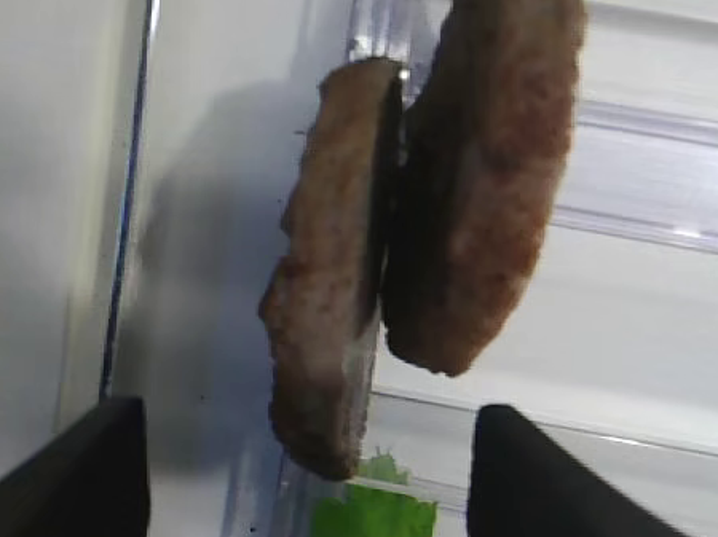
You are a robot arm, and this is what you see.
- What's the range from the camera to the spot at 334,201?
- 13.4 cm
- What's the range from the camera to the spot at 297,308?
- 13.0 cm
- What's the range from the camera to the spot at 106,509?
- 9.7 cm
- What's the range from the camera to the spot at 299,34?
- 21.6 cm
